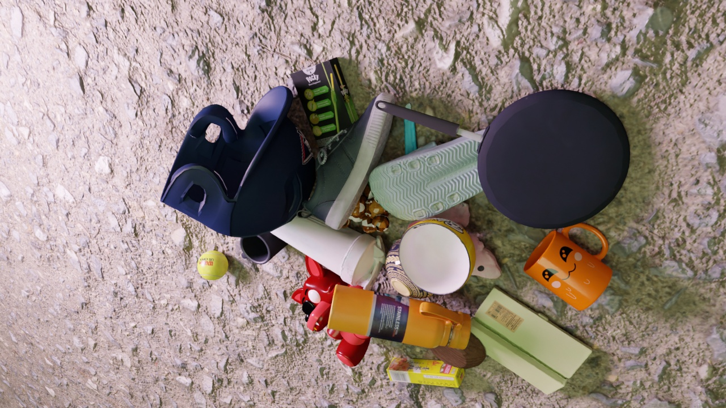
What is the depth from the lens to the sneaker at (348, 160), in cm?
81.4
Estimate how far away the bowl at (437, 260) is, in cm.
79.9
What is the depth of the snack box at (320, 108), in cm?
86.2
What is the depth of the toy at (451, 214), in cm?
85.0
